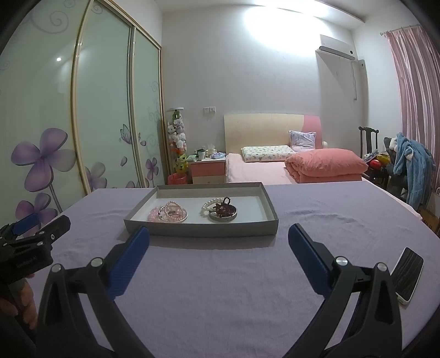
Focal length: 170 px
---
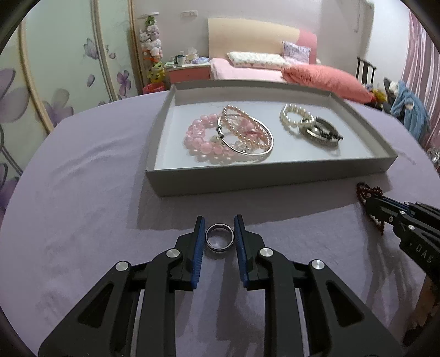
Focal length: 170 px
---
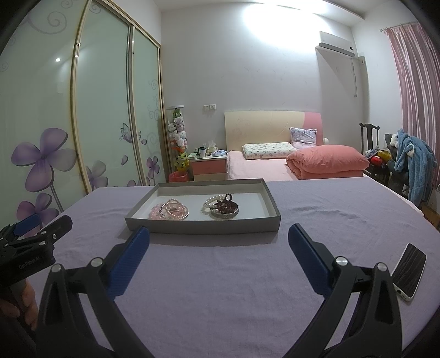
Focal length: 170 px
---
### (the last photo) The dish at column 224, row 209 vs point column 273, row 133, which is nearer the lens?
The dish at column 224, row 209.

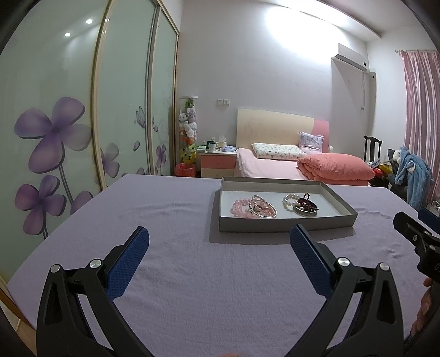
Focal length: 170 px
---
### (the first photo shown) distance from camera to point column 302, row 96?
2.091 metres.

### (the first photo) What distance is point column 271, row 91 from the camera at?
2.106 metres.

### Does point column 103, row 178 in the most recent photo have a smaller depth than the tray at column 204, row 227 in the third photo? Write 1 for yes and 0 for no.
0

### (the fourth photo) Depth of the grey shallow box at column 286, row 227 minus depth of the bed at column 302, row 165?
-1.316 metres.

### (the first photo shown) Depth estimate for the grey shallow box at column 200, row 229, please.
0.310 metres.

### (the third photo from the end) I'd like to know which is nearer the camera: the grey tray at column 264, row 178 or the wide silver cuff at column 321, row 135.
The grey tray.

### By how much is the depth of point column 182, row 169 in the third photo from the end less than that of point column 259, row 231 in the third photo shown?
0.187 metres.

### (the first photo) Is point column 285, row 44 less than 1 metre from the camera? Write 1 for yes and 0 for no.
0

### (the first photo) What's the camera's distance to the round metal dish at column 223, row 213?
0.383 metres.

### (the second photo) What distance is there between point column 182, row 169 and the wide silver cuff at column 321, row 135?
0.193 metres.

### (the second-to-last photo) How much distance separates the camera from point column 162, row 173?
2.218 metres.

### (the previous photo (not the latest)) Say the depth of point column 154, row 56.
1.775 metres.

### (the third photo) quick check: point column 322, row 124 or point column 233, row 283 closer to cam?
Point column 233, row 283.

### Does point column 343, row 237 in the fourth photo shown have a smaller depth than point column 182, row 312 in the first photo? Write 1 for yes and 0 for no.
0

